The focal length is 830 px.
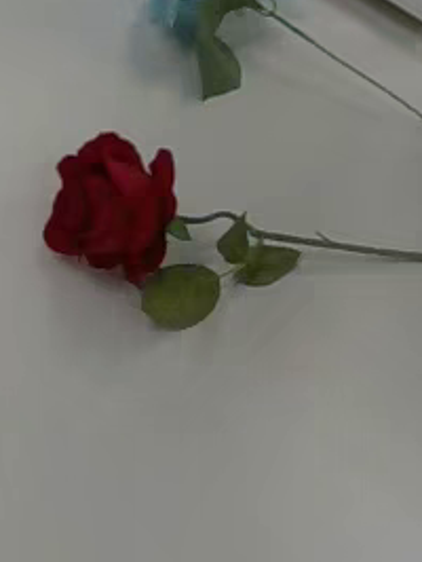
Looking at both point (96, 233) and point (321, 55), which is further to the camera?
point (321, 55)

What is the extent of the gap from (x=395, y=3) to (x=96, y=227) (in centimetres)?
49.7

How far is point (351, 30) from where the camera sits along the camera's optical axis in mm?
825

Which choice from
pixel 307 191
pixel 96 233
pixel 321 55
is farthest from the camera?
pixel 321 55

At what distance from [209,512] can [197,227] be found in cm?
21.2

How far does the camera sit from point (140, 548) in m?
0.439

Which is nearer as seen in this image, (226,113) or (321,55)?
(226,113)

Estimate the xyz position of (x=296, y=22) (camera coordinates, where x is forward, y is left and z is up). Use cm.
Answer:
(79.9, -8.0, 24.5)

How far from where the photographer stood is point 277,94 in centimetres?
72.0

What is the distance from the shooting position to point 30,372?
47.7 centimetres

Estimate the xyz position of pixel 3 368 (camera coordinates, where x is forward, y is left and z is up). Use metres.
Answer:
(0.472, 0.121, -0.051)

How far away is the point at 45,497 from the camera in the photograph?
436mm

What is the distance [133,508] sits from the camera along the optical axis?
452 mm

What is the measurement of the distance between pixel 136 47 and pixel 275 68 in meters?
0.130

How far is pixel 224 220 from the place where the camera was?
608 mm

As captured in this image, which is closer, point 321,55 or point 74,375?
point 74,375

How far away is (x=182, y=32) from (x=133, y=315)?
0.309m

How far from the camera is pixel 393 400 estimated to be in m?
0.565

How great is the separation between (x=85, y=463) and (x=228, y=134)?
0.315m

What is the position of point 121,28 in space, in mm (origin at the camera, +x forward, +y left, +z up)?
(699, 76, 213)

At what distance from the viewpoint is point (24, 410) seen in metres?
0.462

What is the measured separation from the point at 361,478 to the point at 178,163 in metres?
0.264

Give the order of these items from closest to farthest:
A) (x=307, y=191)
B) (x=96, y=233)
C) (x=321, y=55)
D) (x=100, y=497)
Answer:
1. (x=100, y=497)
2. (x=96, y=233)
3. (x=307, y=191)
4. (x=321, y=55)
